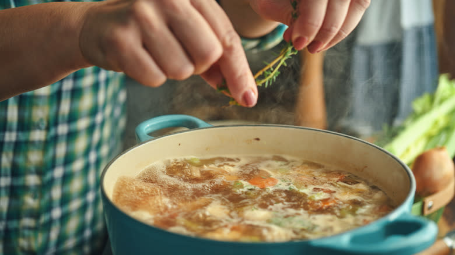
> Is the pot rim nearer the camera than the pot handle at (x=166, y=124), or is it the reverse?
the pot rim
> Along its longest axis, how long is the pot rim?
approximately 22.7 centimetres
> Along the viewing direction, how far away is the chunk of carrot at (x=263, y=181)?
approximately 50.7 centimetres
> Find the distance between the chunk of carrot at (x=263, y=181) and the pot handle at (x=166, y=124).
approximately 13.2 centimetres
